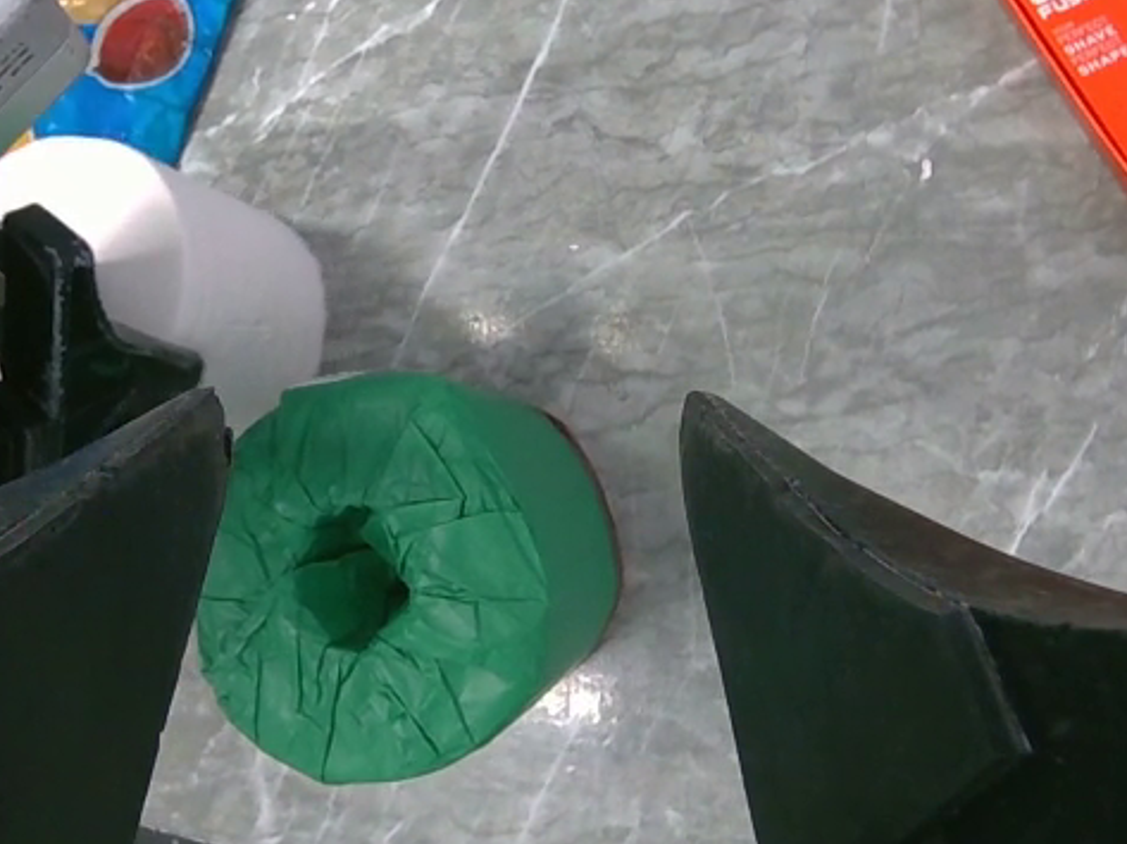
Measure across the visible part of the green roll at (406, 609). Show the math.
Physical size ~ 10.9 cm
Opposite edges: (367, 779), (458, 384)
Size in the image = sqrt((458 - 367)**2 + (779 - 384)**2) = 405 px
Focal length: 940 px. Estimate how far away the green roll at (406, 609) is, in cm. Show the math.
Depth = focal length * physical size / size in the image = 940 * 10.9 / 405 = 25.3 cm
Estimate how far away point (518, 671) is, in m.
0.24
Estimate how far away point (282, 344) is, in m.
0.35
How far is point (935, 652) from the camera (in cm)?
6.4
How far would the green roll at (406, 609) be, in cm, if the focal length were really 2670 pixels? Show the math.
Depth = focal length * physical size / size in the image = 2670 * 10.9 / 405 = 71.9 cm
